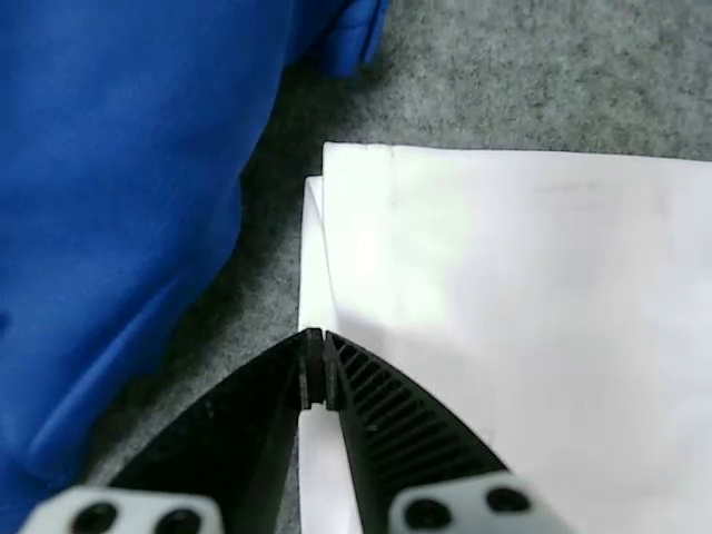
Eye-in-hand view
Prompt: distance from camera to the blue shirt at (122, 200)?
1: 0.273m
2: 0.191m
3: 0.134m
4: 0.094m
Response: 4

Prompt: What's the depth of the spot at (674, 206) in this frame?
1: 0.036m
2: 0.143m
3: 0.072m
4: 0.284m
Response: 2

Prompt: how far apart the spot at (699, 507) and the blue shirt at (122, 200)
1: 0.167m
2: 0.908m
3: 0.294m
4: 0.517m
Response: 1

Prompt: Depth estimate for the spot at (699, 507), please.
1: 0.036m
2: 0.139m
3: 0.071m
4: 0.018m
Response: 2

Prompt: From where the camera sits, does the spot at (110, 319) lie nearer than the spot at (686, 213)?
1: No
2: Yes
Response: 2

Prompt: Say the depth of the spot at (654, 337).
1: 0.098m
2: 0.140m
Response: 2

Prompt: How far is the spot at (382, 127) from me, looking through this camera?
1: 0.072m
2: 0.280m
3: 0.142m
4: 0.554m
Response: 3

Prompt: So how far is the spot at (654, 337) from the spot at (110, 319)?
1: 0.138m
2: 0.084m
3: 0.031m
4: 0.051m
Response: 1

